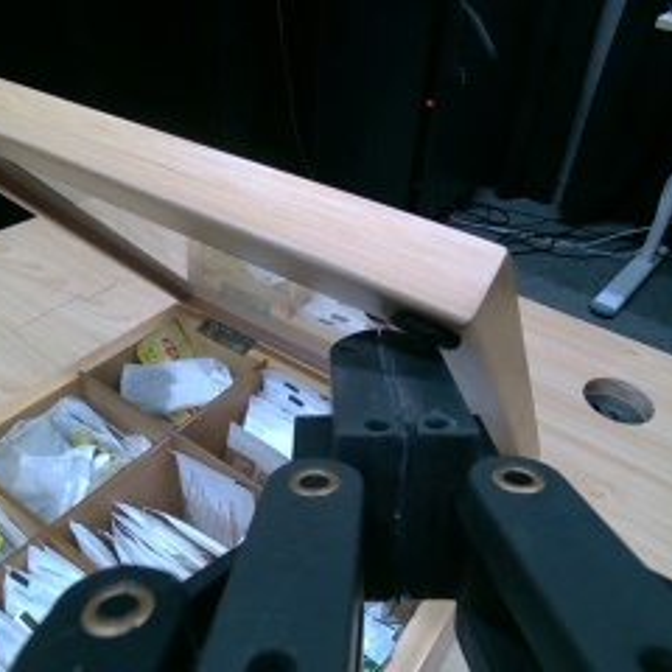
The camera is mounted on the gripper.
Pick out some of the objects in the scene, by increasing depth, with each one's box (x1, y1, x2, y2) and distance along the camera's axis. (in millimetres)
1. white tea bag: [3, 568, 64, 627], 223 mm
2. white tea bag: [28, 543, 87, 594], 229 mm
3. white tea bag: [70, 521, 120, 568], 241 mm
4. white tea bag: [174, 454, 255, 546], 282 mm
5. white tea bag: [227, 423, 288, 484], 290 mm
6. white tea bag: [244, 395, 294, 462], 320 mm
7. white tea bag: [260, 370, 333, 414], 328 mm
8. white tea bag: [120, 358, 232, 414], 332 mm

